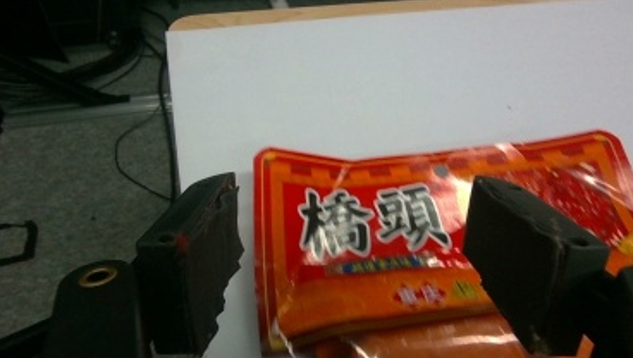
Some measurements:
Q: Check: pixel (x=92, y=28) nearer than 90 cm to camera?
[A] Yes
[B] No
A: [B]
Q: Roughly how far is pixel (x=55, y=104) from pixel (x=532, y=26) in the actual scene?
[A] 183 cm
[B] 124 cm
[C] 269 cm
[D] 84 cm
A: [B]
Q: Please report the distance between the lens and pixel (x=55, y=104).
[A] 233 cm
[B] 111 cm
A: [B]
